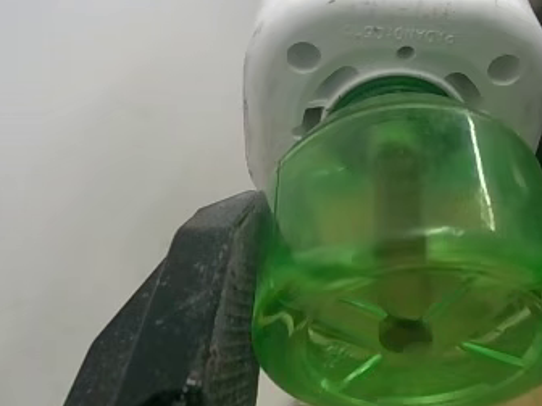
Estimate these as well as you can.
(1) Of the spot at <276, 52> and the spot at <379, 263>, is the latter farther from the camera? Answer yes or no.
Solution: No.
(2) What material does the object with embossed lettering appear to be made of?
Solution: White plastic
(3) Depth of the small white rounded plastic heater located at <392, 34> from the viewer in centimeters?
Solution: About 9.3 cm.
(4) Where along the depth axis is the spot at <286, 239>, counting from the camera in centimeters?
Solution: About 7.9 cm.
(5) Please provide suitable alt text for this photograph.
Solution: A green bottle attached to a white device is seen close up beside a dark gripper finger.
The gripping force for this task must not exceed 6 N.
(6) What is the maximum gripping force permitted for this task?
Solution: 6 N
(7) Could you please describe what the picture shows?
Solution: The picture shows a translucent green bottle containing some liquid, fitted into a white plastic unit, with a black gripper finger next to it and a pale plain surface behind.
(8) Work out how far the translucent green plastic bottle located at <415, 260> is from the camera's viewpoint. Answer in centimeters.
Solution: About 6.9 cm.
